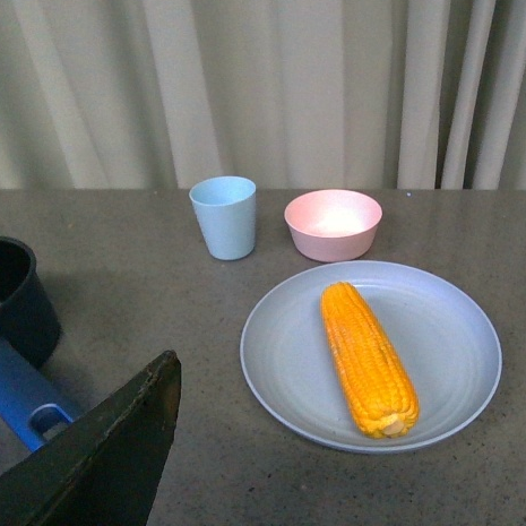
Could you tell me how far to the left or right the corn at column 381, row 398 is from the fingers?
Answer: From here, 3.0cm to the right.
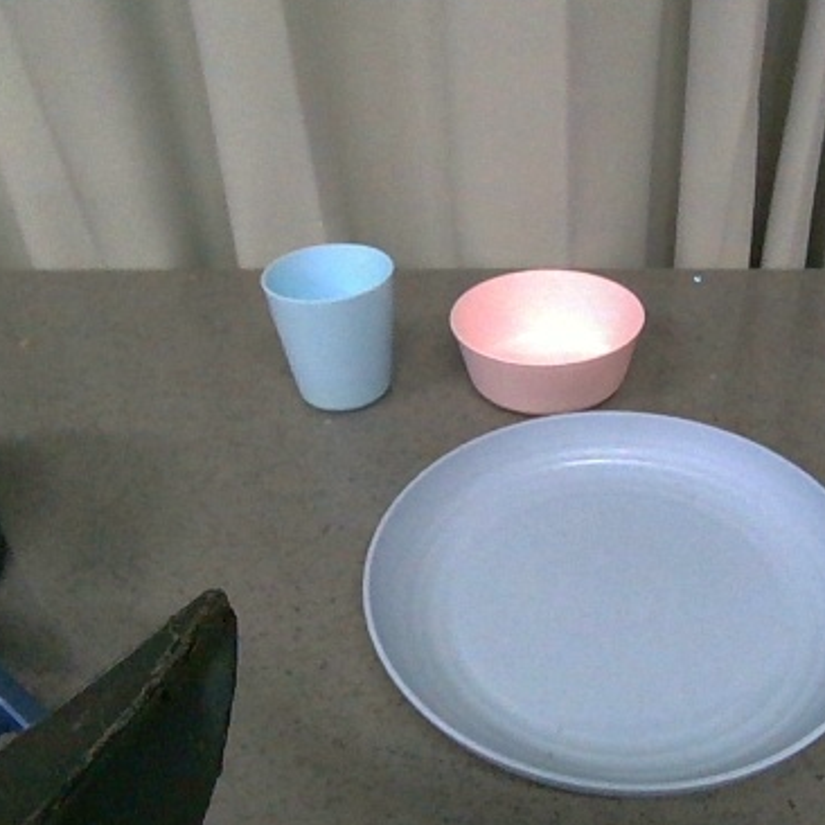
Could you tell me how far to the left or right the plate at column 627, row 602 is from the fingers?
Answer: From here, 3.6cm to the right.
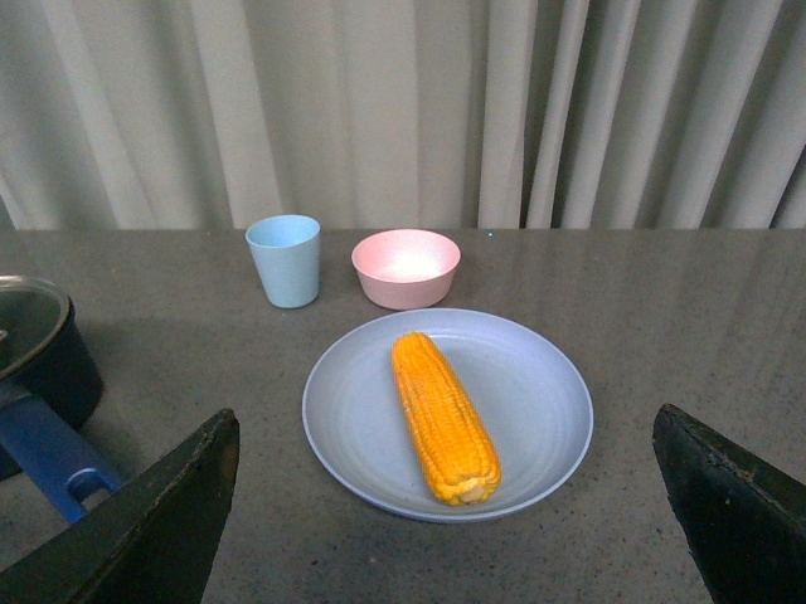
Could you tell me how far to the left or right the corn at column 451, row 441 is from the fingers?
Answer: From here, 2.4cm to the right.
